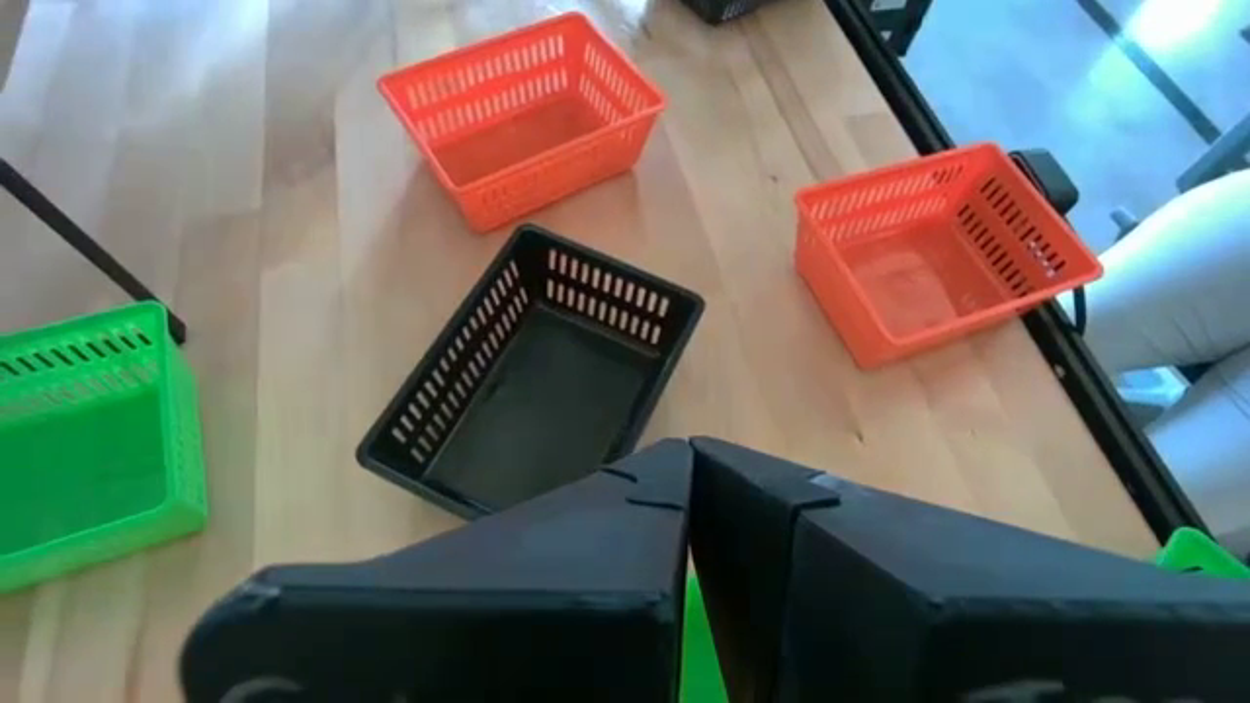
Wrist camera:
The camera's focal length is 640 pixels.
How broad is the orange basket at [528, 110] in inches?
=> 6.1
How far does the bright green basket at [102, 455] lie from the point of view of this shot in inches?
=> 12.7
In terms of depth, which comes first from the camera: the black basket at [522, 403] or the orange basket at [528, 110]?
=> black basket
